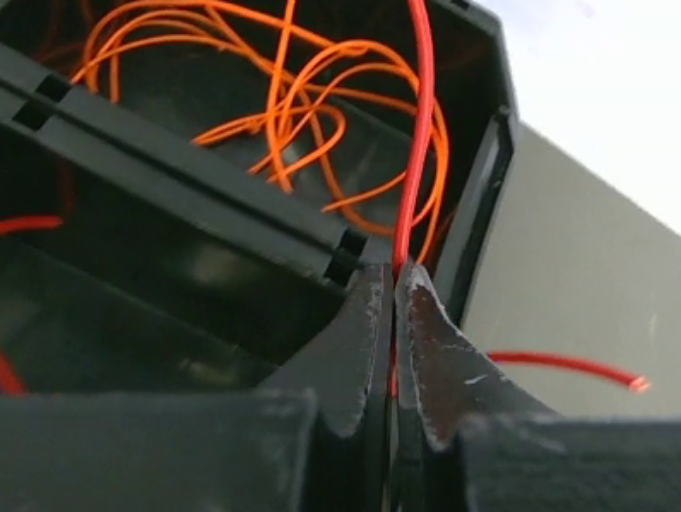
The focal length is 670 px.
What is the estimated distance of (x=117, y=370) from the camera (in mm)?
231

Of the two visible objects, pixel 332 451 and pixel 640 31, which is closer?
pixel 332 451

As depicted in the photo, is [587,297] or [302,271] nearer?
[302,271]

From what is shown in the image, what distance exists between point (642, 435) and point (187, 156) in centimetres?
16.6

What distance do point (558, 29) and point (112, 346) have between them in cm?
25.1

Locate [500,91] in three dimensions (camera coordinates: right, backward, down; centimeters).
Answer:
(6.3, -25.7, -6.5)

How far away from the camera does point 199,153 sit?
18.6 cm

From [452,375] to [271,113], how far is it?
0.200 m

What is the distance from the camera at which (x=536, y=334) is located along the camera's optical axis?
290mm

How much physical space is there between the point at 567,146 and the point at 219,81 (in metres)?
0.181

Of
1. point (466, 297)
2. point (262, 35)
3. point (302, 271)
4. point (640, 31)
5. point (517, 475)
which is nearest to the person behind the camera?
point (517, 475)

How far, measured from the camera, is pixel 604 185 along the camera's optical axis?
335 millimetres

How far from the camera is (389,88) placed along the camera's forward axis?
0.283 metres

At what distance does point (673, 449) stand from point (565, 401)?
0.267 meters

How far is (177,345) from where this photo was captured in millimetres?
239

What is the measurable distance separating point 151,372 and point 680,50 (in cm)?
26.8

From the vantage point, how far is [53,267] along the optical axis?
23.7 centimetres

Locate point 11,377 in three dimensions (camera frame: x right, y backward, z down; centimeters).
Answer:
(-10.2, -22.0, 3.7)

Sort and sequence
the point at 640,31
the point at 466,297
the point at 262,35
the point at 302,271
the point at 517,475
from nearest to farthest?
the point at 517,475
the point at 302,271
the point at 466,297
the point at 262,35
the point at 640,31

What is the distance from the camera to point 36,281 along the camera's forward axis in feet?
0.768

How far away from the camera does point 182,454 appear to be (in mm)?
34

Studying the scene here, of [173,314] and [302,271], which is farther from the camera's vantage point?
[173,314]

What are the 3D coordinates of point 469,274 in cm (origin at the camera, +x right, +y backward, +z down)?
(4.7, -24.1, 0.7)
